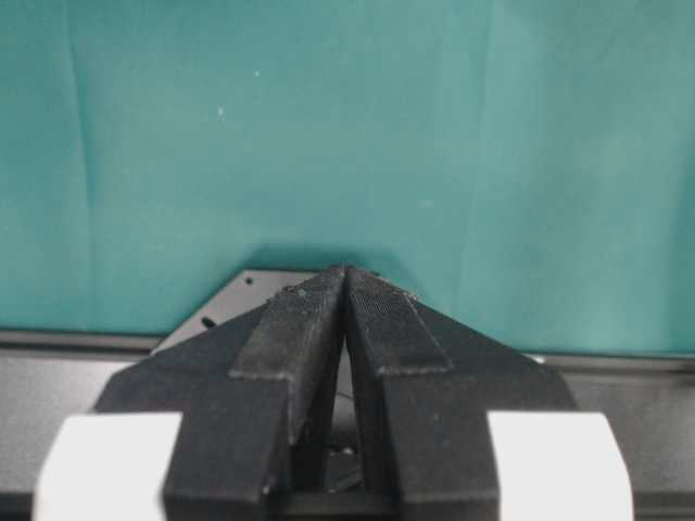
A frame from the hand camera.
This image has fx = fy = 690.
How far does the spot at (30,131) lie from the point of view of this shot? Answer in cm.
42.4
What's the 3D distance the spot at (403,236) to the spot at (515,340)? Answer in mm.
110
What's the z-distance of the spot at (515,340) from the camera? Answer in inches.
18.7
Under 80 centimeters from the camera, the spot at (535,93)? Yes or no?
Yes
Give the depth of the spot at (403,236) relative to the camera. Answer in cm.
44.8
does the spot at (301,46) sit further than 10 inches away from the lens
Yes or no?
Yes
